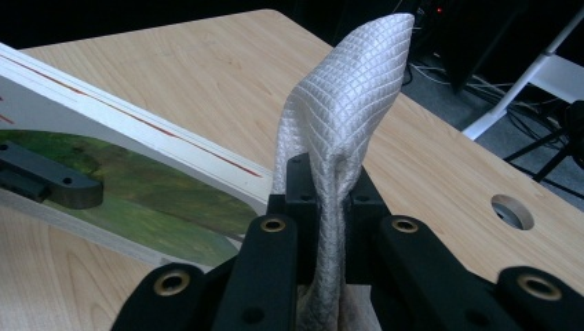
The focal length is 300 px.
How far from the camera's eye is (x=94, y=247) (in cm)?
23.9

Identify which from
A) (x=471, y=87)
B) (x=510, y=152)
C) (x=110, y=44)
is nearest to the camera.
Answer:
(x=110, y=44)

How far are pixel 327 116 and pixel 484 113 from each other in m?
1.892

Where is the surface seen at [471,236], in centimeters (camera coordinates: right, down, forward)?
(19.1, 7.6, 31.6)

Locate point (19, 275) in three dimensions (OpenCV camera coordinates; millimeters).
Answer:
(-198, 81, 217)

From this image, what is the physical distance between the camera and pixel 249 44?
0.502m

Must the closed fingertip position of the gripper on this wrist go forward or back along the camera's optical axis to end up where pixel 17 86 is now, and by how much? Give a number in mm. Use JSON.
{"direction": "forward", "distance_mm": 35}

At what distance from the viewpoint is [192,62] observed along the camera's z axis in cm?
43.7

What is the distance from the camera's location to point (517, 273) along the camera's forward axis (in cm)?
5.8

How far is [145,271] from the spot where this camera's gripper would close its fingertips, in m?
0.191

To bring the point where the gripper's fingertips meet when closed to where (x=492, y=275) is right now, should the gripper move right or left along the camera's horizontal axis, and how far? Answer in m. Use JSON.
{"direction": "right", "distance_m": 0.186}

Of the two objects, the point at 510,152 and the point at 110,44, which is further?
the point at 510,152

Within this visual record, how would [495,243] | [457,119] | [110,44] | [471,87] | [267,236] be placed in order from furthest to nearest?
[471,87]
[457,119]
[110,44]
[495,243]
[267,236]

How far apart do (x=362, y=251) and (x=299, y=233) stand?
18 mm

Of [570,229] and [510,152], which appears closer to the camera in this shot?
[570,229]

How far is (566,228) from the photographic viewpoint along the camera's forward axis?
348mm

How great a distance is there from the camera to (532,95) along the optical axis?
1655mm

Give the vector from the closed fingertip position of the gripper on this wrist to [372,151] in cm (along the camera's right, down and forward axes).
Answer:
(9.4, -2.4, 26.6)

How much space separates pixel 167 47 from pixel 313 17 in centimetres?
120.3

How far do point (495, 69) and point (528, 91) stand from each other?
21.1cm

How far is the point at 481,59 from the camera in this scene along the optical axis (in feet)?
4.521

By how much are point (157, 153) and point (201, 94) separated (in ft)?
0.897

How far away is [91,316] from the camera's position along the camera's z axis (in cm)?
20.8

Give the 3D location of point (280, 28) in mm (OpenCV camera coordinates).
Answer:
(-21, -258, 565)

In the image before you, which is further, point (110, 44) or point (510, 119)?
point (510, 119)

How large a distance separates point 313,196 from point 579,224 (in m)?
0.442

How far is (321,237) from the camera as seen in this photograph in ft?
0.270
